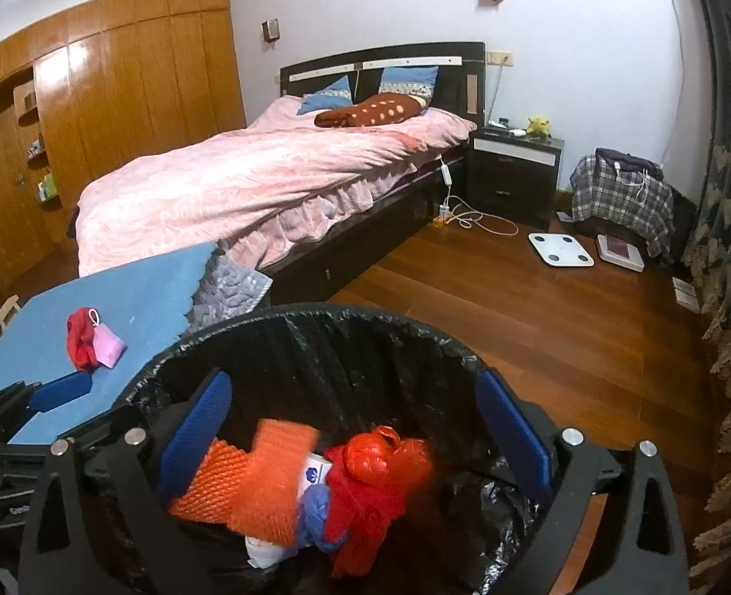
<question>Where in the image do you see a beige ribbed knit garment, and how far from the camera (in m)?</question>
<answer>no beige ribbed knit garment in this image</answer>
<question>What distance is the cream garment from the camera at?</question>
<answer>no cream garment in this image</answer>
<question>Give the pixel coordinates of the trash bin.</question>
<answer>(313, 321)</answer>
<question>Where in the image can you see a red plastic bag?</question>
<answer>(379, 468)</answer>
<question>How far does the pink cover at (262, 179) lie from the point of view of this shot?</question>
<answer>about 0.824 metres</answer>
<question>What's the length of the vector from the spot at (402, 425) to the spot at (377, 262)?</question>
<answer>about 1.062 metres</answer>
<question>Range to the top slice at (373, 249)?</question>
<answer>top slice not found</answer>
